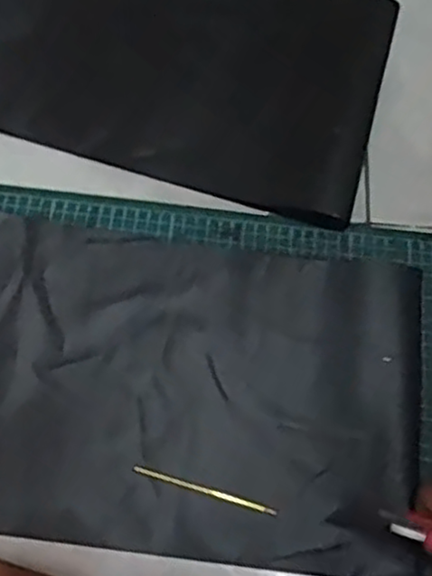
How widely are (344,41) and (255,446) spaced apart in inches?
14.50

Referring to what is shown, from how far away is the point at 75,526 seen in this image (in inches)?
19.62

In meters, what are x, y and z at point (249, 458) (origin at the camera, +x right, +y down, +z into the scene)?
(0.025, 0.126, 0.524)

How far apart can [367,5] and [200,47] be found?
0.16 m

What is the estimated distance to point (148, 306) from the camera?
541 millimetres

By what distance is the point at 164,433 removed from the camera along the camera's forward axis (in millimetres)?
523

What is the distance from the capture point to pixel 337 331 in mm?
545

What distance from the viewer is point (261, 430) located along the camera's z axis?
0.53m

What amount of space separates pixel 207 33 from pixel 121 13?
0.265 ft

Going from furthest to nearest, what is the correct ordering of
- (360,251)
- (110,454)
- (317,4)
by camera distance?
(317,4) → (360,251) → (110,454)

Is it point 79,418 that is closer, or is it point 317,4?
point 79,418

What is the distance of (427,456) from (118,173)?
33.6cm

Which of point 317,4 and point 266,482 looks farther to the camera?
point 317,4

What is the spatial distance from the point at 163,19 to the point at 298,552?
1.537ft

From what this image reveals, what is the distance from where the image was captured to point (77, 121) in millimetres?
612

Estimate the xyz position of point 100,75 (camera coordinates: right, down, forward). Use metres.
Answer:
(-0.102, -0.188, 0.620)

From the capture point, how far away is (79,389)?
525 millimetres

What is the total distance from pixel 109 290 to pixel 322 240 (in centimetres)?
18.1

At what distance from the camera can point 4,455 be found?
19.89 inches

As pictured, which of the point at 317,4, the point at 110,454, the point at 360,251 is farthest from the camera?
the point at 317,4

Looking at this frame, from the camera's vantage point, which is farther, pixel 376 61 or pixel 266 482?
pixel 376 61

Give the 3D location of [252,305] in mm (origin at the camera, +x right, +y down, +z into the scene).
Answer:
(28, 13, 543)

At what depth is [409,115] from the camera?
66.3cm
